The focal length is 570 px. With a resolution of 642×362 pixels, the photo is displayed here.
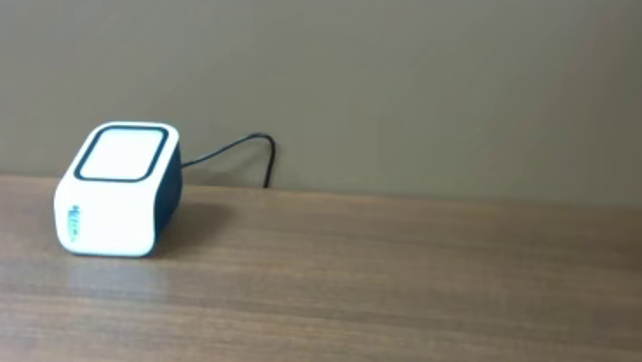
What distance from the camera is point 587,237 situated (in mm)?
539

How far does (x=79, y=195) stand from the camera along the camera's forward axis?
488 millimetres

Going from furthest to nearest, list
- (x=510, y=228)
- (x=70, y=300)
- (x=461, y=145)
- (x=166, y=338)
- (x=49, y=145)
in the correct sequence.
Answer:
(x=49, y=145) → (x=461, y=145) → (x=510, y=228) → (x=70, y=300) → (x=166, y=338)

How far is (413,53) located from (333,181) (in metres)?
0.166

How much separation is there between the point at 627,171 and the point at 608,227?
0.075 meters

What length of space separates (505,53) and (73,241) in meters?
0.443

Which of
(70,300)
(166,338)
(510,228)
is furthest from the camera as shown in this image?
(510,228)

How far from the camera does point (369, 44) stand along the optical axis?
0.575 metres

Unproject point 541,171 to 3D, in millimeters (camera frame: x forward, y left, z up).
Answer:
(602, -240, 10)

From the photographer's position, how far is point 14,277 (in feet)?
1.553

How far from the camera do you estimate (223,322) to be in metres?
0.415

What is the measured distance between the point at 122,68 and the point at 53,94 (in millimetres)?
90

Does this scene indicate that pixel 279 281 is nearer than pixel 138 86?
Yes

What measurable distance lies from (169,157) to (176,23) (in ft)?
0.510

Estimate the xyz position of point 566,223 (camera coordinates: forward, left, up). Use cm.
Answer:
(56.3, -25.0, -4.4)

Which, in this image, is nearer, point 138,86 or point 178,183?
point 178,183

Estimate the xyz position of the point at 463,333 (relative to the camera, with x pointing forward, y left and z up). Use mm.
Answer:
(403, -104, -111)

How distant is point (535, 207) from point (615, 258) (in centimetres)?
11.2

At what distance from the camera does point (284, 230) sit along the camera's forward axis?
0.549m

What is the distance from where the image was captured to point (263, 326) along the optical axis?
0.413 m

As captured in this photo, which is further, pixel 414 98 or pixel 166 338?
pixel 414 98

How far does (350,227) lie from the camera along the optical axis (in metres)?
0.557

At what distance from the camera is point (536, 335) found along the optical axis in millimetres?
401
